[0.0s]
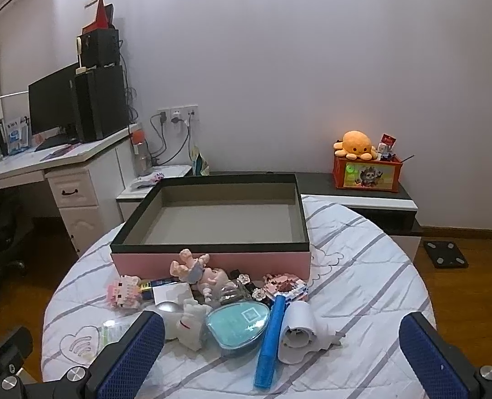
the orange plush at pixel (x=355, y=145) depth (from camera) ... 48.1 in
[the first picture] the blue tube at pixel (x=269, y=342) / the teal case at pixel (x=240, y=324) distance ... 1.5 in
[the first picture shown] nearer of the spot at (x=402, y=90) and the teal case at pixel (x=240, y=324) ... The teal case at pixel (x=240, y=324)
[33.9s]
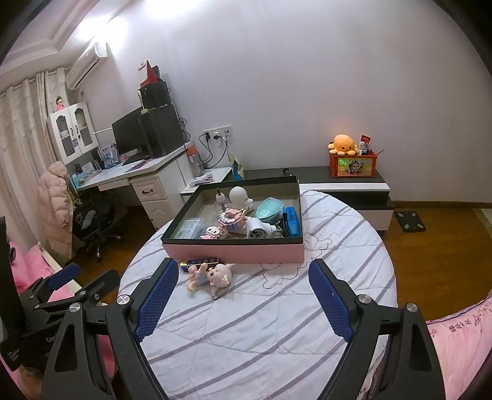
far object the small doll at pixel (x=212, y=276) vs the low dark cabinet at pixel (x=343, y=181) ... The low dark cabinet
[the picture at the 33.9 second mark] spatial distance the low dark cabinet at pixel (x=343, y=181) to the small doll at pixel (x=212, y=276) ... 43.7 in
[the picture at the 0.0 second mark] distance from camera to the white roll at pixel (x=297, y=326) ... 9.3 in
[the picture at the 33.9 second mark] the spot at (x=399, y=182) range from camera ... 46.6 in
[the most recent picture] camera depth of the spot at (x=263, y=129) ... 52.2 in
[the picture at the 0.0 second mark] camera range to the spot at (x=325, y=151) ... 57.8 in
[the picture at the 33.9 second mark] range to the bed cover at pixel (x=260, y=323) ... 9.4 in
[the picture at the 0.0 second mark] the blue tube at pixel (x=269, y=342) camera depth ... 9.8 in
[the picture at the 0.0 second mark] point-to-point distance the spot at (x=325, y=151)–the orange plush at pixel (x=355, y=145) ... 10.2 in
